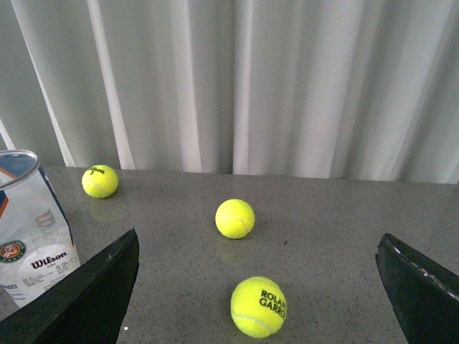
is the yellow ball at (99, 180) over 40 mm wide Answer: yes
